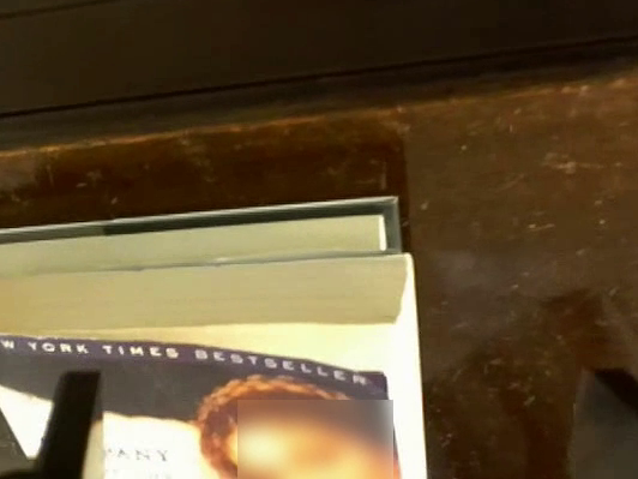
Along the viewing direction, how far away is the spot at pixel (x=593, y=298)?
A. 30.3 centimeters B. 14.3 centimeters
A
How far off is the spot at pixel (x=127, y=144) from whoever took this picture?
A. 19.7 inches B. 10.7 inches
B
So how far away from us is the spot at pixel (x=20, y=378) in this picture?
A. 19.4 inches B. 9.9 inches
B
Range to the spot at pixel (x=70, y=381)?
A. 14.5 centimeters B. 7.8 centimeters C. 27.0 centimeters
A
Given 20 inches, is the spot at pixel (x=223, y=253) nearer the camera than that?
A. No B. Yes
B
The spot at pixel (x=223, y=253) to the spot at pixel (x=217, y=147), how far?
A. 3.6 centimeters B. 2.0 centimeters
A
